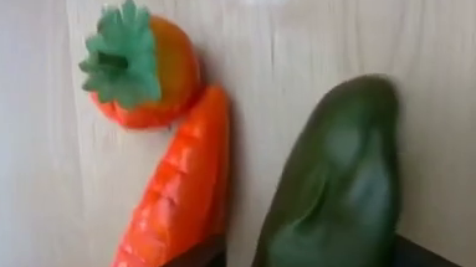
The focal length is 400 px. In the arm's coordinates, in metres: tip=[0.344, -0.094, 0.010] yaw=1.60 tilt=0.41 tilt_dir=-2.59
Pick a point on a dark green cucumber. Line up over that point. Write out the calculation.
Dark green cucumber: at (323, 252)
Where the gripper would land: (307, 252)
Error right in the picture ≈ 0.005 m
Error up in the picture ≈ 0.003 m
Picture right, in the arm's axes = (cos(yaw), sin(yaw)) = (cos(1.60), sin(1.60)) = (-0.029, 1.000)
Picture up, in the arm's axes = (-sin(yaw), cos(yaw)) = (-1.000, -0.029)
Move = error right × picture right + error up × picture up = 0.005 × (-0.029, 1.000) + 0.003 × (-1.000, -0.029) = (-0.003, 0.005) m
New position = tip + move = (0.344, -0.094) + (-0.003, 0.005) = (0.341, -0.089) m
Distance to move = √((-0.003)² + 0.005²) = 0.006 m
Lined up before moving (within 0.02 m)? 0.006 < 0.02, so yes
